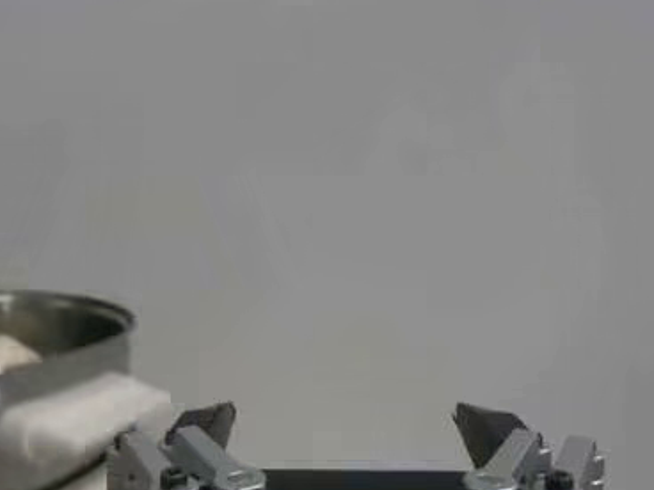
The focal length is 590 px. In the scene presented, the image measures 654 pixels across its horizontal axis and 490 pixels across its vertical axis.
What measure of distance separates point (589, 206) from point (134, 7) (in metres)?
0.491

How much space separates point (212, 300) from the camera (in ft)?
2.072

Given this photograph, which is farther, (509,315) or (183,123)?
(183,123)

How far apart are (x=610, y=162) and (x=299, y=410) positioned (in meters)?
0.373

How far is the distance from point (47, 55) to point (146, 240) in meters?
0.233

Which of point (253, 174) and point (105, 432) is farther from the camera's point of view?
point (253, 174)

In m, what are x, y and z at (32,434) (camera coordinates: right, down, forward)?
(-0.136, 0.087, 0.264)

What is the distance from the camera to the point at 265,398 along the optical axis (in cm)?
61.5

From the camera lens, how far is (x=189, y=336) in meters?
0.641

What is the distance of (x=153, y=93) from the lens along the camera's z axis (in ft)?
2.075

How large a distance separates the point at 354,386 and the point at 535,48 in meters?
0.348

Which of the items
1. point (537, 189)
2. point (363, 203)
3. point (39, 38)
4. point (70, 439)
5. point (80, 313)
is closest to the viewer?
point (70, 439)

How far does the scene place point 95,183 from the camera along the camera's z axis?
66.4 cm

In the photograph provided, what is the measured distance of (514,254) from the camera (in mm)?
526

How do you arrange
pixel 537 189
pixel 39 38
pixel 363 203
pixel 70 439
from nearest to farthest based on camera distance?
pixel 70 439
pixel 537 189
pixel 363 203
pixel 39 38

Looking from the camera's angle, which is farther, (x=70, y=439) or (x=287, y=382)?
(x=287, y=382)

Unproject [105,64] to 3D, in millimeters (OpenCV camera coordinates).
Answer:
(-239, -194, 644)

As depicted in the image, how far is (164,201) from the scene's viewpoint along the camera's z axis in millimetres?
645

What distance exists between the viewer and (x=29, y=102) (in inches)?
26.65

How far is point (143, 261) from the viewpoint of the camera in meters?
0.661

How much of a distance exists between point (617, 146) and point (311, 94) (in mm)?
280

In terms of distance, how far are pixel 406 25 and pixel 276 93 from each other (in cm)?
14.1

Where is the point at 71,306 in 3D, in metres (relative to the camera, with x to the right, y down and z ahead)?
(-0.205, 0.049, 0.467)
